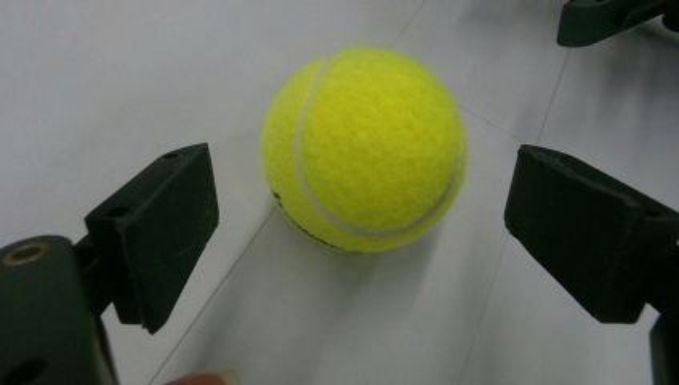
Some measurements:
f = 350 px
need distance the surface at (540, 135) to the surface at (660, 255)
I need it in inches. Number only.
Answer: 5.4
Can you tell how far the surface at (124, 207) is from the camera, in inches? Number only.
Answer: 2.6
How far is the surface at (540, 135) from me, looking through this camera, in inches? Number only.
Answer: 7.3
distance camera the surface at (639, 98)
I need it in inches. Number only.
Answer: 8.4
